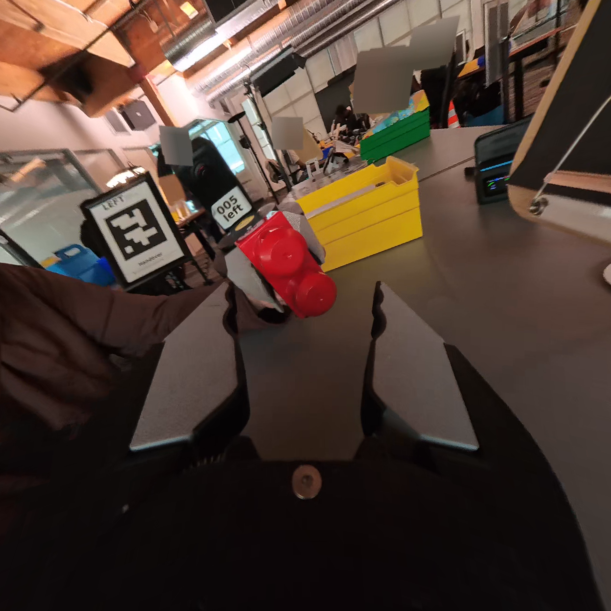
Give the depth of the dark grey table at (463, 314) relative to the camera. Round it. -> Around 25 cm
Depth to the yellow bin at (363, 211), please. Round it. -> Around 39 cm
the green bin at (395, 137) further from lens than the surface at (305, 355)
Yes or no? -> Yes
Along the viewing direction, how far away is the surface at (86, 208)? Round it. -> Around 81 cm
Going by depth from the camera, is the surface at (36, 62) the nearer one relative to the surface at (282, 4)? Yes or no? -> Yes
What is the distance between the camera and the surface at (579, 228)? Round it. -> Around 15 cm
Relative to the camera, is the surface at (502, 66) nearer than the surface at (453, 195)? Yes or no? -> No
